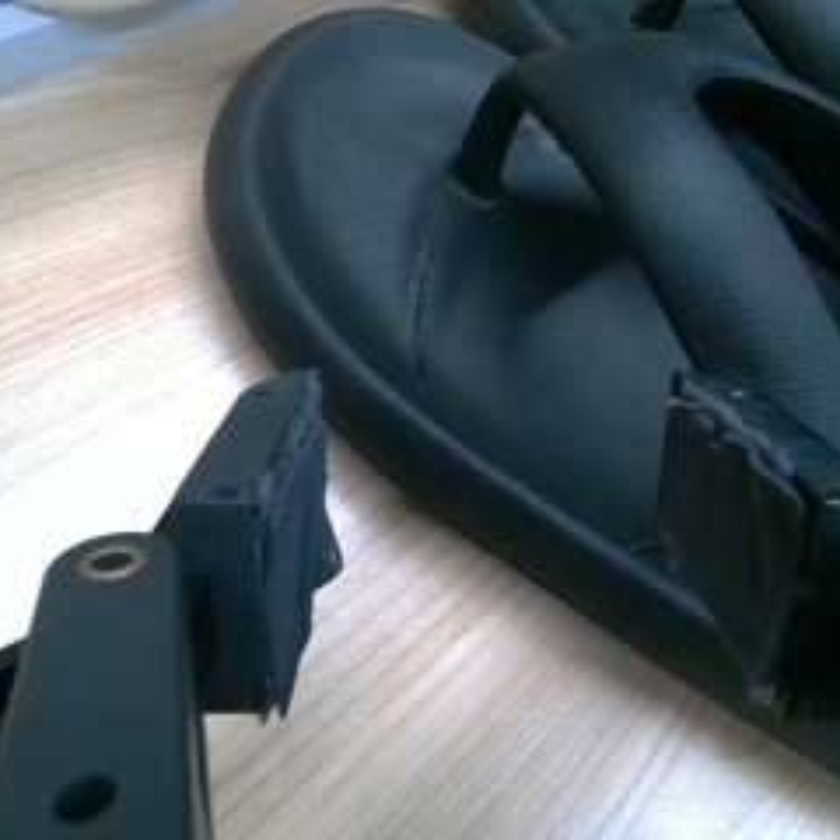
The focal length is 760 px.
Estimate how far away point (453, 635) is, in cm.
14.8
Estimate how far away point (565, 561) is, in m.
0.146
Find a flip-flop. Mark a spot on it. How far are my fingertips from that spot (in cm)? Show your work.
Where the fingertips would meet: pixel (487, 433), depth ≈ 11.2 cm
Flip-flop: pixel (498, 292), depth ≈ 16.8 cm
Ahead = object depth - fingertip depth = 16.8 - 11.2 = 5.6 cm
Right of the fingertips ≈ 0.8 cm
Down from the fingertips ≈ -3.0 cm
Straight-line distance = √(ahead² + right² + down²) = √(5.6² + 0.8² + (-3.0)²) = 6.4 cm
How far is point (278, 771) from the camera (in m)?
0.130
